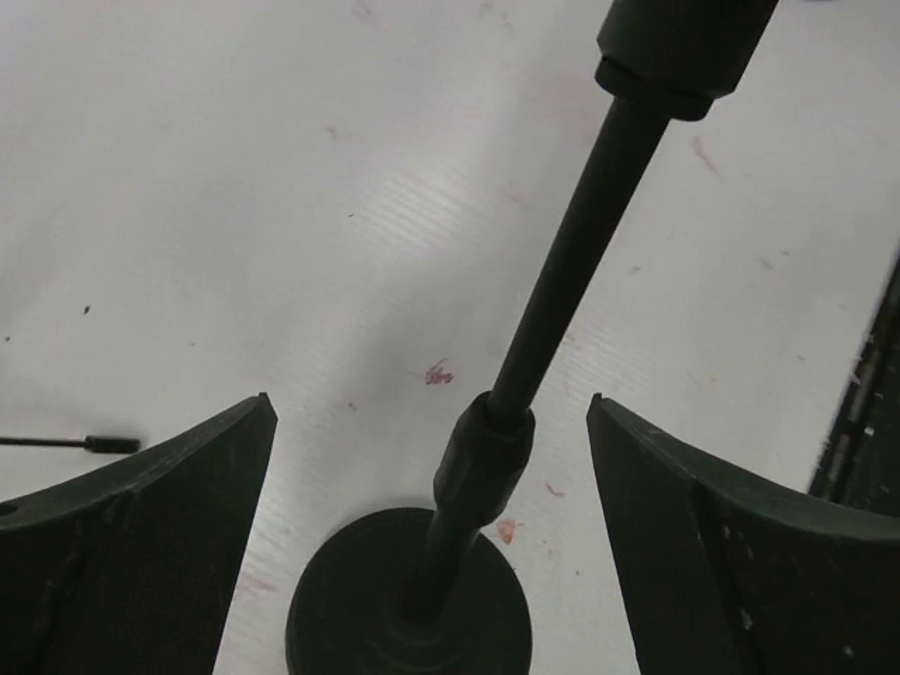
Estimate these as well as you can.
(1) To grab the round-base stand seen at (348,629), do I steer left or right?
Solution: left
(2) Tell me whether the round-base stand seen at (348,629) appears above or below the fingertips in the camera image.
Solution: below
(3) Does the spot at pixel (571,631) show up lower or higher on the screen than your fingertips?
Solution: lower
